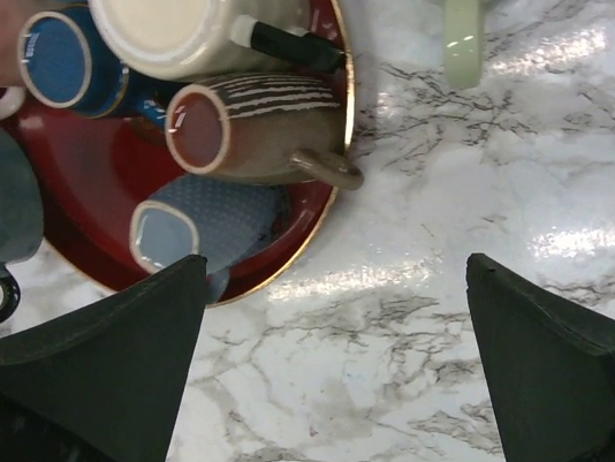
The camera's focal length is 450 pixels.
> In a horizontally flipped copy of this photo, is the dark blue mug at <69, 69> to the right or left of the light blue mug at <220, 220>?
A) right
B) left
A) right
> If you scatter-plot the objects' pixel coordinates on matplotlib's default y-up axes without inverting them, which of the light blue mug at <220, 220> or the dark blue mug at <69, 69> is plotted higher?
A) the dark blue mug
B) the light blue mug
B) the light blue mug
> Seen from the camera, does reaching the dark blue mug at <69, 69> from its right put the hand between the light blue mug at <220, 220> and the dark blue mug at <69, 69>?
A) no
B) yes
B) yes
